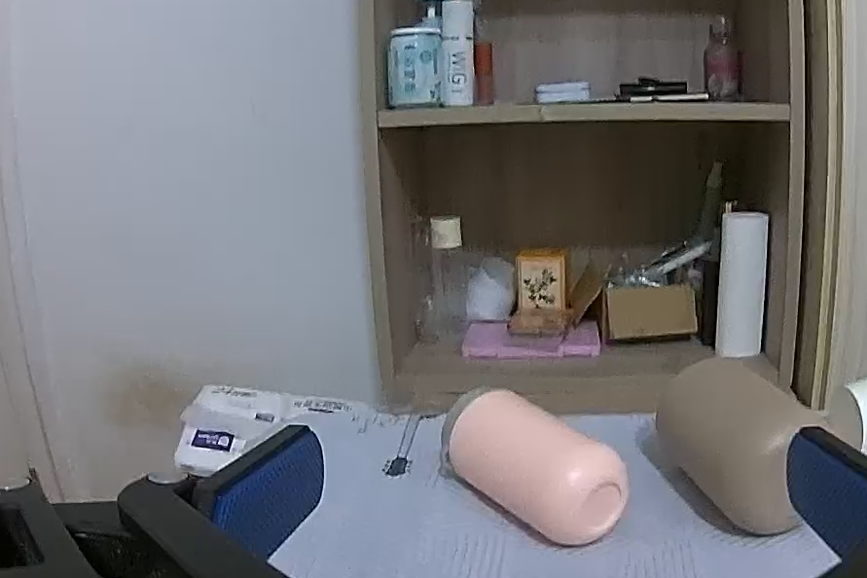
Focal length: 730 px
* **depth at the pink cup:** 36.3cm
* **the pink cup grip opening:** 5.8cm
